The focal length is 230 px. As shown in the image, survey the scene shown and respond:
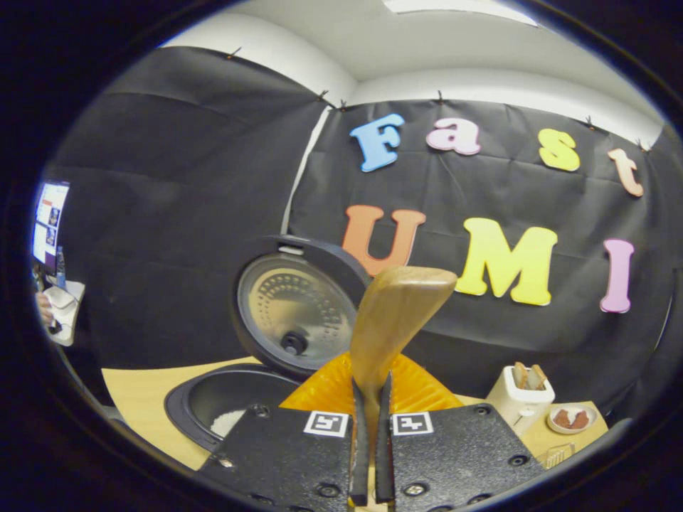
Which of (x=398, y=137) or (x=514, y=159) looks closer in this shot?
(x=514, y=159)

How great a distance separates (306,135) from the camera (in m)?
1.116

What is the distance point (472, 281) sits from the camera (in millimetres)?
679

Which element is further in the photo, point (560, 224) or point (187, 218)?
point (187, 218)

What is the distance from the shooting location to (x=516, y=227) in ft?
2.061

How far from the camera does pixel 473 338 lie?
62.1 cm

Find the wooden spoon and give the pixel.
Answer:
(400, 313)

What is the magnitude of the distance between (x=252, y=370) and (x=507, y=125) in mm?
1316

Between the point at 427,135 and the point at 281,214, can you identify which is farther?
the point at 281,214

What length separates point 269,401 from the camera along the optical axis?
313 millimetres

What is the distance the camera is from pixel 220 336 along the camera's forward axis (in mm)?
824

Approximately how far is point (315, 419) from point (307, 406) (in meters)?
0.019

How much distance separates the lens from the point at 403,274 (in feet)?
0.284

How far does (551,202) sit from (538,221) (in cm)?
11.8

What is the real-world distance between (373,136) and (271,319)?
40.94 inches

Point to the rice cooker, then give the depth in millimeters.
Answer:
(222,398), 263 millimeters

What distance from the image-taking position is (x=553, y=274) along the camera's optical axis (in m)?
0.517

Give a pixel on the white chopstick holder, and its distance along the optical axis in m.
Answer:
[519, 398], 0.260 m

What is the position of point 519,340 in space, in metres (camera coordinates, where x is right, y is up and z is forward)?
(0.577, -0.316, 0.530)

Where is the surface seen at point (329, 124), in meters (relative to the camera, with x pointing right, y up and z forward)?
(-0.096, 0.860, 1.111)
